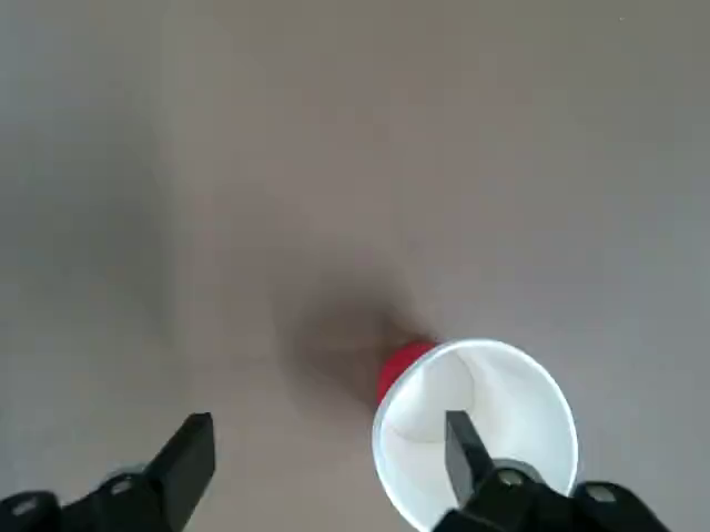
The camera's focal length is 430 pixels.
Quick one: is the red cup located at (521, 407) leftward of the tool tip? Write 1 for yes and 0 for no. 0
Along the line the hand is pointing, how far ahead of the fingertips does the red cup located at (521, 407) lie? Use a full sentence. Measured along the approach axis, the fingertips are short of the red cup located at (521, 407) by 3.6 centimeters.
